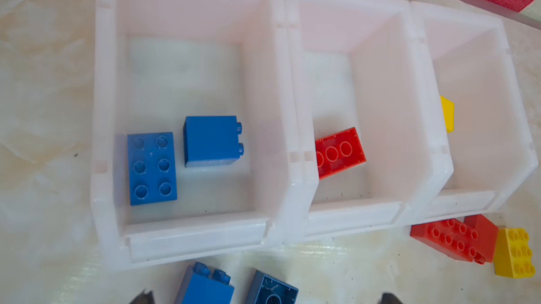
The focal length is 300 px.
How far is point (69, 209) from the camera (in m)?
0.211
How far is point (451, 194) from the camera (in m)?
0.274
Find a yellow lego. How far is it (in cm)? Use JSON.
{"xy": [512, 256], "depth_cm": 31.5}
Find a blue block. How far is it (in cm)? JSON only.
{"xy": [148, 148], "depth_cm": 21.6}
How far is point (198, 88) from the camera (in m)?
0.257
